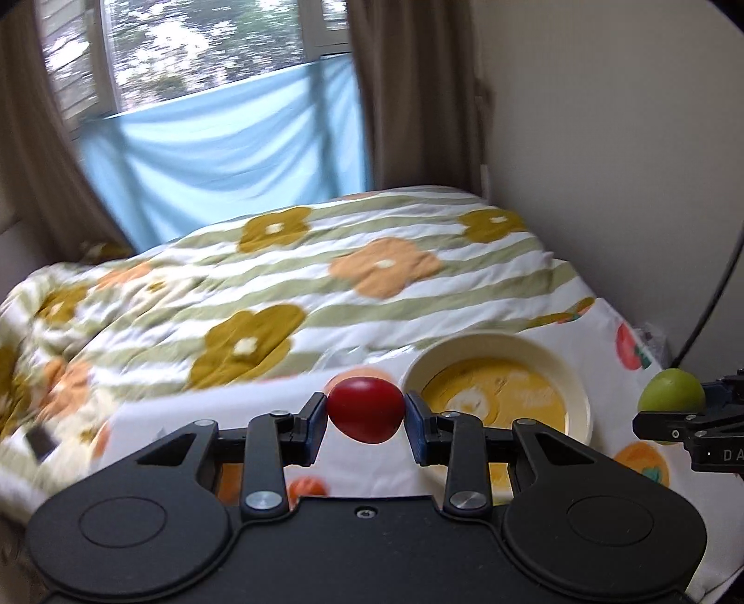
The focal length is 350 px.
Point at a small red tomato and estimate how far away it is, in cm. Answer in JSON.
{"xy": [365, 407], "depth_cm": 13.6}
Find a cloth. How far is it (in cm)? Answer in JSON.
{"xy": [590, 343], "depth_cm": 39.0}
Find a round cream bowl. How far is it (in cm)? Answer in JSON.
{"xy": [474, 344], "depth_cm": 38.8}
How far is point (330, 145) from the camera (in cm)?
142.1
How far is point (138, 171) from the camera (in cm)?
123.2
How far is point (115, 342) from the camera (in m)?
0.812
